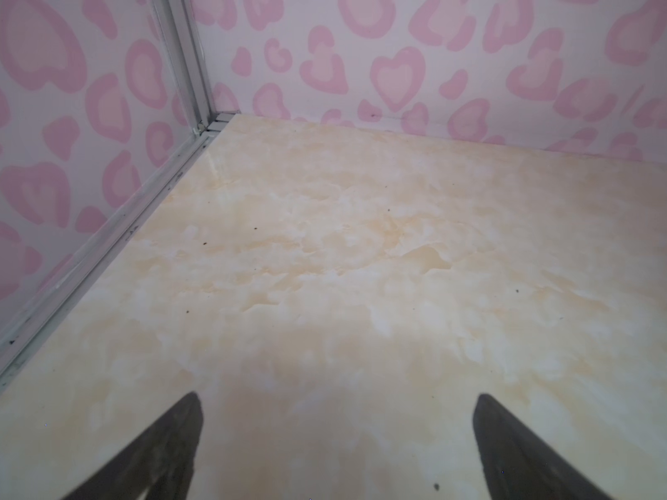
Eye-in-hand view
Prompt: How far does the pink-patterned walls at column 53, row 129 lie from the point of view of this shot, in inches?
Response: 10 inches

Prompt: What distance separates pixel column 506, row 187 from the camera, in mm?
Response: 324 millimeters

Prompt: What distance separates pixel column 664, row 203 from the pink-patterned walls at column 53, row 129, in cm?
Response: 64 centimeters

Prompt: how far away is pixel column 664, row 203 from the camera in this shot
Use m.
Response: 0.32 meters

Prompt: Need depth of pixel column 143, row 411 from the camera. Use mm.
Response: 165 millimeters

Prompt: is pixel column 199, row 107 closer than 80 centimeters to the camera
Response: yes

